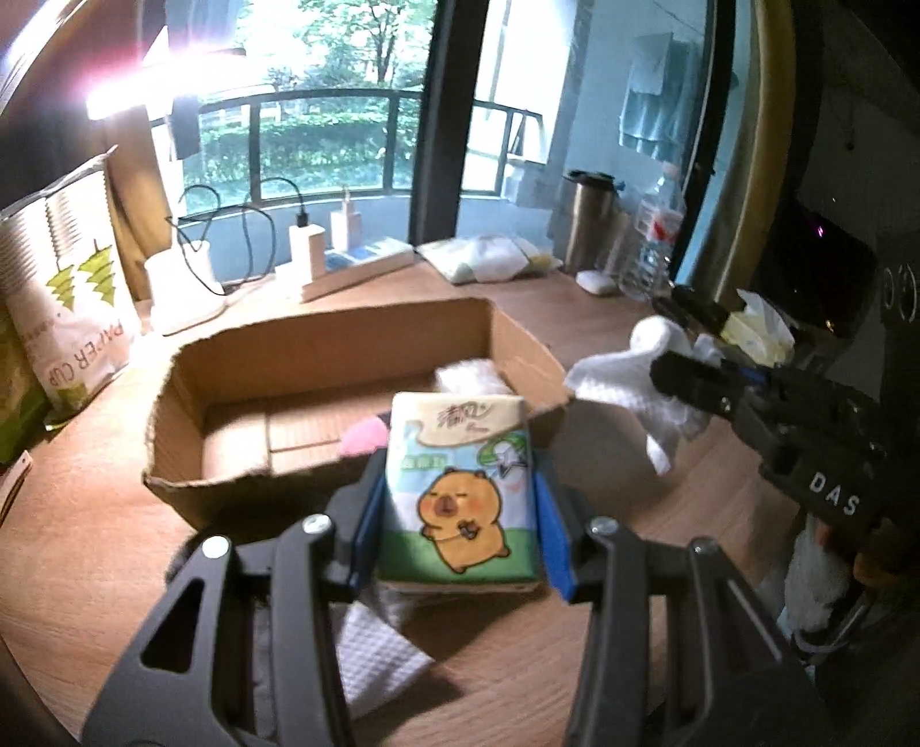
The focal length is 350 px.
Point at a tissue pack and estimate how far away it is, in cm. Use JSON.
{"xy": [458, 517], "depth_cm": 9.3}
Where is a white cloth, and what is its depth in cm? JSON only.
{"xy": [611, 377], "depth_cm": 13.8}
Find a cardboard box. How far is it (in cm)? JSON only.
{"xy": [253, 408], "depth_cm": 24.5}
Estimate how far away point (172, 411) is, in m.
0.17
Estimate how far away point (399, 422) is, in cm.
11.3
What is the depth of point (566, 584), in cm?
6.6
